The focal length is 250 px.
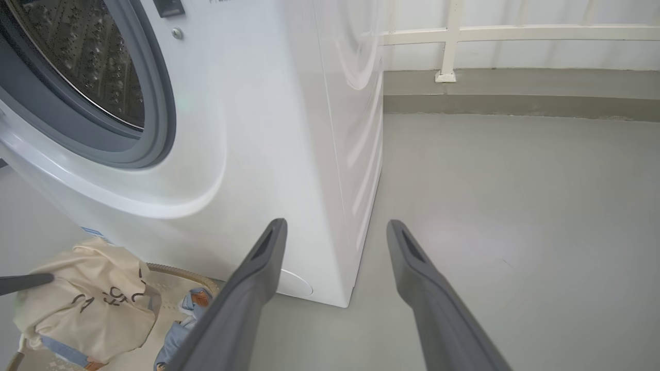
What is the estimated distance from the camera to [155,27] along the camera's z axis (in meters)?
0.177

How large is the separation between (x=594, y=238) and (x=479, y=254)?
21.9cm

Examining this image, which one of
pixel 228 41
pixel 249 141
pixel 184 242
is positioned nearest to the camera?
pixel 228 41

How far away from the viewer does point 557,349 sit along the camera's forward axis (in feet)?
1.116

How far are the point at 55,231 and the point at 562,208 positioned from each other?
4.046 feet

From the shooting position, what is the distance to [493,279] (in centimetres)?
43.0

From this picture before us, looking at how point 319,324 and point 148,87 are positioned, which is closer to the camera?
point 148,87

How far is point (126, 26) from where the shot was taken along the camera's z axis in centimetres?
18.0

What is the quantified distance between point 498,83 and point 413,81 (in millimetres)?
270

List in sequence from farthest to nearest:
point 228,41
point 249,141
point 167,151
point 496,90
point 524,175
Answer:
point 496,90, point 524,175, point 167,151, point 249,141, point 228,41

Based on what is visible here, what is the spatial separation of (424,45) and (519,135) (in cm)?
44.5

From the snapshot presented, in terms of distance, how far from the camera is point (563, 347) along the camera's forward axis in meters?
0.341

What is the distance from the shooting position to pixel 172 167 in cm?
29.0

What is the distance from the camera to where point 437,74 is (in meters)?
0.872

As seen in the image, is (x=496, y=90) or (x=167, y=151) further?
(x=496, y=90)

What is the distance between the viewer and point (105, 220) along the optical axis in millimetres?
416

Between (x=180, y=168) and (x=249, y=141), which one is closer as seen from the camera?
(x=249, y=141)

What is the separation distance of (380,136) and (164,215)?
439 millimetres

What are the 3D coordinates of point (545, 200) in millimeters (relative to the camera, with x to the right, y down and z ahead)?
(466, 39, 528)

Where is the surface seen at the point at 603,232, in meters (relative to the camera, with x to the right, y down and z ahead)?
(0.523, 0.097, 0.452)

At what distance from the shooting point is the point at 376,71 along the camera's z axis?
427mm

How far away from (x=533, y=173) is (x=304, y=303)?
0.600 m

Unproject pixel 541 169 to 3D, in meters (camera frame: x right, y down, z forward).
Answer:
(0.511, -0.030, 0.590)
